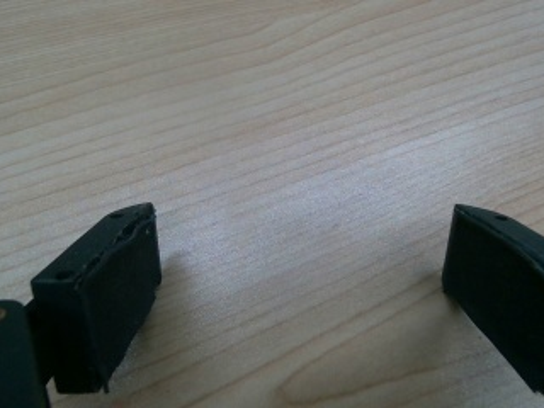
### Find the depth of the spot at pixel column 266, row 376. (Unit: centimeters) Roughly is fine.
9 cm.

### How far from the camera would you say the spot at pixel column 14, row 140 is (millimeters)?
127 mm.

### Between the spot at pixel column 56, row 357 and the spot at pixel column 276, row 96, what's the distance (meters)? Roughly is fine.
0.11 m.

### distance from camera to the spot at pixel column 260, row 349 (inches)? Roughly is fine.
4 in.

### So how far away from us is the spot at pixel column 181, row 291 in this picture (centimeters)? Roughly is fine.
10 cm.

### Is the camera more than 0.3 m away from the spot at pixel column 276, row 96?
No.

